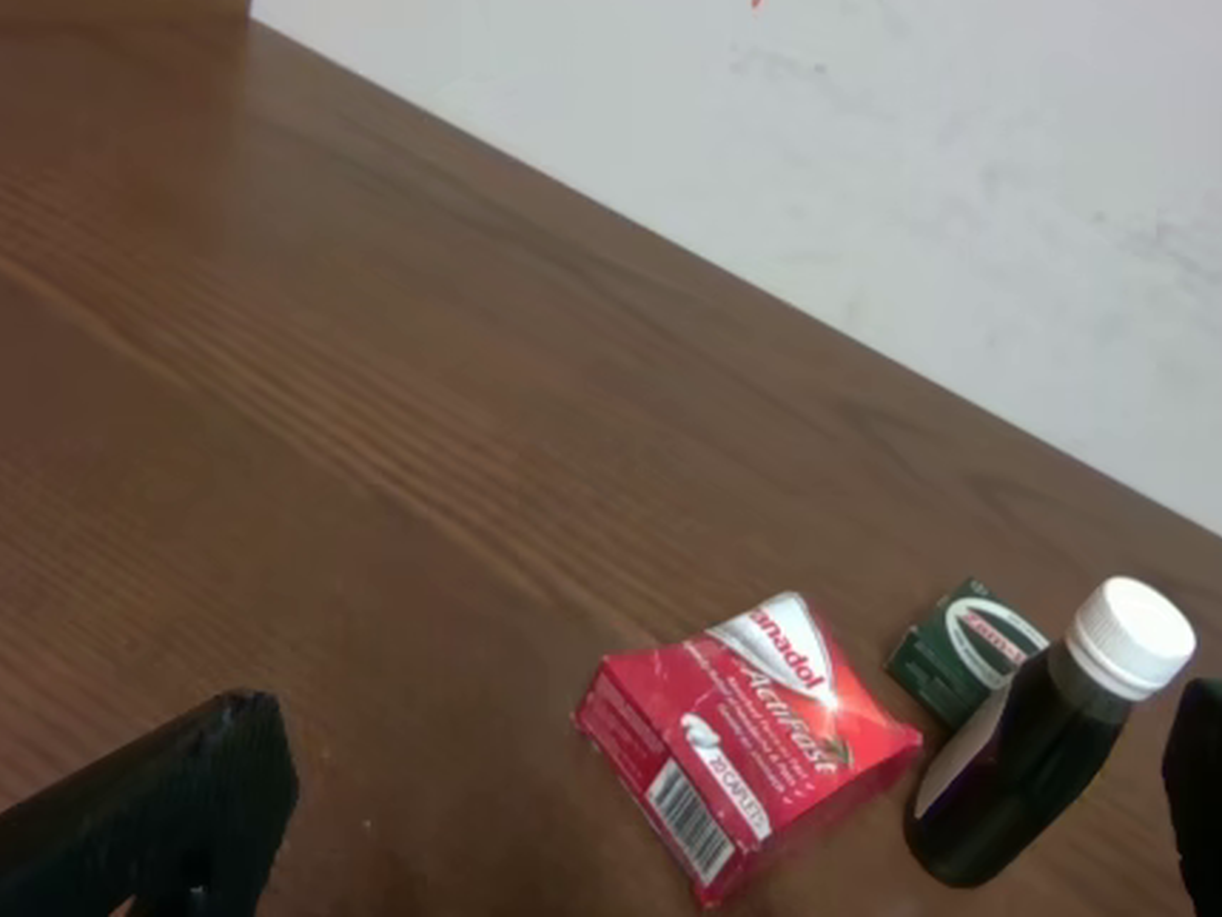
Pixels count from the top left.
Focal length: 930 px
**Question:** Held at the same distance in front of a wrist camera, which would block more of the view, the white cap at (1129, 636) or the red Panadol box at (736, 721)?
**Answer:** the red Panadol box

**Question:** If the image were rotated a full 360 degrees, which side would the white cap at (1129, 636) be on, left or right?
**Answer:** right

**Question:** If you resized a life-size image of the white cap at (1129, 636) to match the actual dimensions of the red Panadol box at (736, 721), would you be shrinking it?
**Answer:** no

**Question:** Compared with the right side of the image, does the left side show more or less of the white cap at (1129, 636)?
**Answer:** less

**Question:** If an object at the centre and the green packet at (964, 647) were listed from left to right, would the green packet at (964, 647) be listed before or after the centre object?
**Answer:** after

